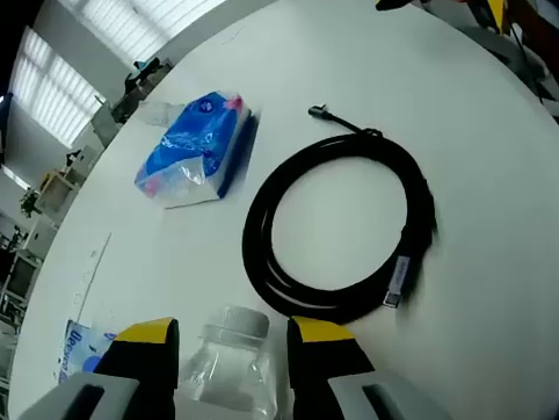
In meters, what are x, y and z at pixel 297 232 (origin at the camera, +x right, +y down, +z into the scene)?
(0.013, 0.016, 0.174)

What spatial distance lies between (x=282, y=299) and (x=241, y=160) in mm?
165

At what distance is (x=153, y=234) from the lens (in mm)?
264

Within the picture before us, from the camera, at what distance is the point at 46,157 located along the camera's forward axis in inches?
113.92

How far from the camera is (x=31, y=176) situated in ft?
10.026

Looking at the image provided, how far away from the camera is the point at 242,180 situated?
239 millimetres

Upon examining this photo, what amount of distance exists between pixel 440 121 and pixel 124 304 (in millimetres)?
358

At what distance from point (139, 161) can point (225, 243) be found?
0.365 m

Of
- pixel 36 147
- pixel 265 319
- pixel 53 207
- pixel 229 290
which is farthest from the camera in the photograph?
pixel 36 147

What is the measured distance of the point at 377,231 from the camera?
0.476ft

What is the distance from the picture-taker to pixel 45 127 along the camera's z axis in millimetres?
2390

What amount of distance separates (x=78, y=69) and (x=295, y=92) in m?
3.038

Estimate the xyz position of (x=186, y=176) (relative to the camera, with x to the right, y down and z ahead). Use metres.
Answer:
(-0.094, -0.033, 0.234)

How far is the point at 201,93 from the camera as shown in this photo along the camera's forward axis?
1.637ft

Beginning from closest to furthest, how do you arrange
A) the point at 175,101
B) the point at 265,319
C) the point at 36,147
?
the point at 265,319, the point at 175,101, the point at 36,147

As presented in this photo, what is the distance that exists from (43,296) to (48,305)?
0.341ft

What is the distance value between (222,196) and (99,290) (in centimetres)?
23.0

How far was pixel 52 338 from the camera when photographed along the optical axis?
260mm

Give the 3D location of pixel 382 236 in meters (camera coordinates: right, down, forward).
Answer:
(0.064, 0.016, 0.142)

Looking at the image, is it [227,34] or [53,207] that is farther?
[53,207]

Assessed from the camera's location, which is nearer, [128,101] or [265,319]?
[265,319]

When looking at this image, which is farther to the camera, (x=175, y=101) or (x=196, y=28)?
(x=196, y=28)

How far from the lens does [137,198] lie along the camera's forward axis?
1.127 feet
